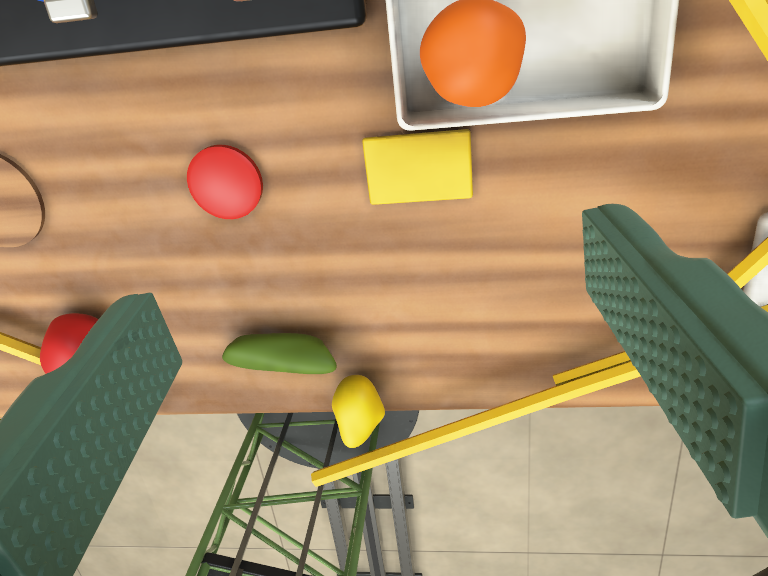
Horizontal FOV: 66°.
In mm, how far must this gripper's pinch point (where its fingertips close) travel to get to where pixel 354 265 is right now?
437

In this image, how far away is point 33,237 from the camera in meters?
0.60

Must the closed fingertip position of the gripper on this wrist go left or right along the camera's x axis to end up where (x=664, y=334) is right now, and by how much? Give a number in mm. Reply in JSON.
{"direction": "right", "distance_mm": 50}

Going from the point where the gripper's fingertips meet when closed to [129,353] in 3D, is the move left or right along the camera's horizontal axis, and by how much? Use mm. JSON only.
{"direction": "left", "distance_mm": 52}

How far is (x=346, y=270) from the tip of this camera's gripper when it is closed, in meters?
0.44

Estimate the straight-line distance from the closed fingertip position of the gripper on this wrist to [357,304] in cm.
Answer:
45.8

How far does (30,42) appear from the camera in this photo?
1.605 ft

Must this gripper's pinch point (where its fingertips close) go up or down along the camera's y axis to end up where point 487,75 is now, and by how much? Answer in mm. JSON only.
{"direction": "up", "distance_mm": 140}

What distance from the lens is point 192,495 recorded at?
6.988 feet

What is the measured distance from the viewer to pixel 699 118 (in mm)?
485

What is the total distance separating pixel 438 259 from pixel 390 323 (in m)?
0.09

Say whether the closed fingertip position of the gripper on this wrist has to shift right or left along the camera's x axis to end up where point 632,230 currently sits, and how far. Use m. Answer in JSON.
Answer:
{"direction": "right", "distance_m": 0.054}

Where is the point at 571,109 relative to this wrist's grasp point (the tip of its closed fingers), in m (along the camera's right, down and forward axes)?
(0.145, -0.136, 0.301)

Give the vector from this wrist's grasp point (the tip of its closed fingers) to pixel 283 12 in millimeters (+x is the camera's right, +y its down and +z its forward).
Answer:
(-74, -214, 313)

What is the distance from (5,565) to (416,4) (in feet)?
1.51

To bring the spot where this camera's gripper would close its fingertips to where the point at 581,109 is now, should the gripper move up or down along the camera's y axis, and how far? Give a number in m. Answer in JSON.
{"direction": "up", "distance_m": 0.135}

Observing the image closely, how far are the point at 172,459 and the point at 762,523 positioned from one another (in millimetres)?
2191

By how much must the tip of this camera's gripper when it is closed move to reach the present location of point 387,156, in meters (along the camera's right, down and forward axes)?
(0.007, -0.116, 0.374)

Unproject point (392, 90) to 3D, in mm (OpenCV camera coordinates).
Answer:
(7, -166, 498)

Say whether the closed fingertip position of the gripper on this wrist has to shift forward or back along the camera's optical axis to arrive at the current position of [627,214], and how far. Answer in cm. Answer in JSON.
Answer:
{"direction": "back", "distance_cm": 1.8}
